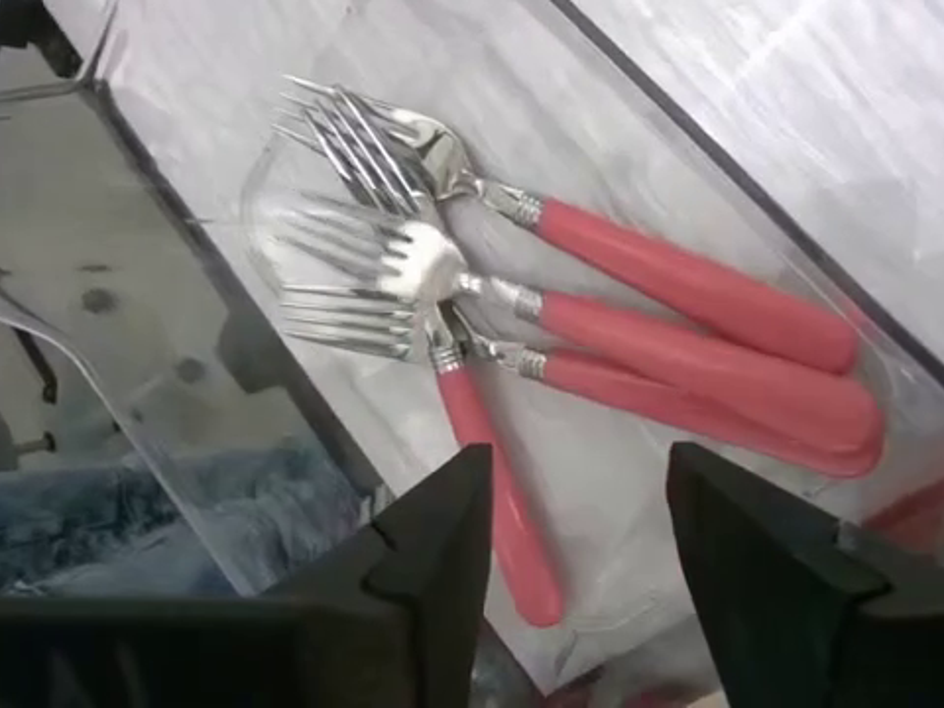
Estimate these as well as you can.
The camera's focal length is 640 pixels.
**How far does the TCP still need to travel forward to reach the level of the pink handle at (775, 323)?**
0.076 m

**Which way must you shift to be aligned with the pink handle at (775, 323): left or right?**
Right

